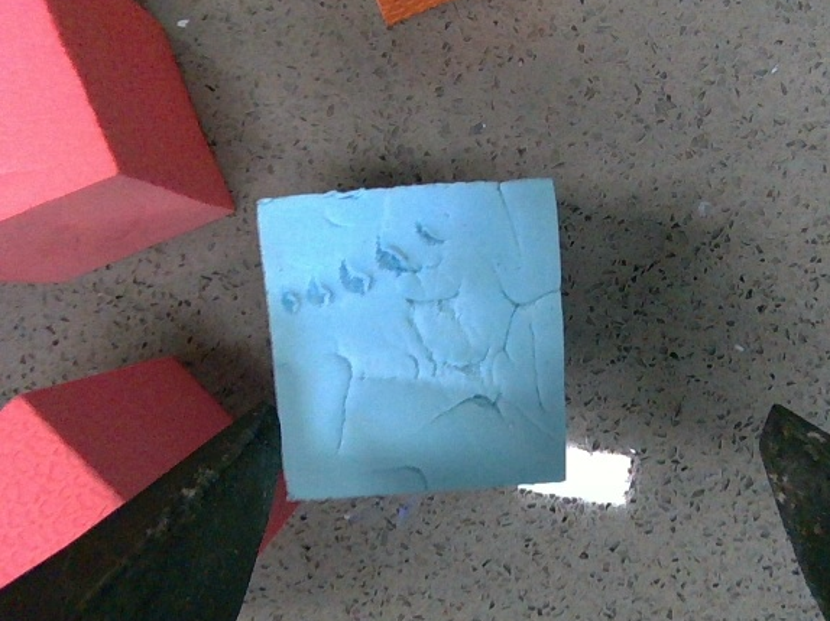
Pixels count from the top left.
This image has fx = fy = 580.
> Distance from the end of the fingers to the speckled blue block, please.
0.031 meters
